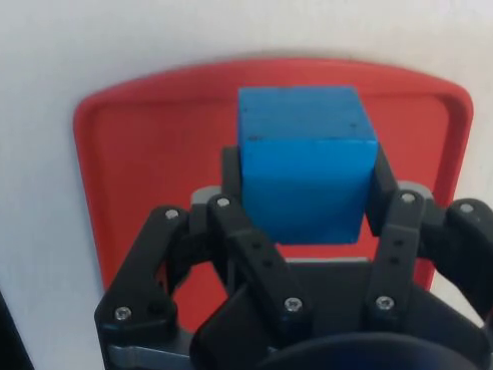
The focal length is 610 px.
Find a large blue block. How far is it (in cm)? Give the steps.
Pixel: (304, 159)
Edges: (240, 165), (374, 165)
Apparent span = 374 - 240 = 134 px
Actual span: about 4.3 cm
Distance = focal length * actual span / apparent span = 610 * 4.3 / 134 = 19.6 cm
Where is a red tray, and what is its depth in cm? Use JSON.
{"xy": [108, 201], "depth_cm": 44.8}
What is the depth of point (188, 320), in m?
0.527
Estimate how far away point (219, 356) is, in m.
0.133
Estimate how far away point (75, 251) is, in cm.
48.4
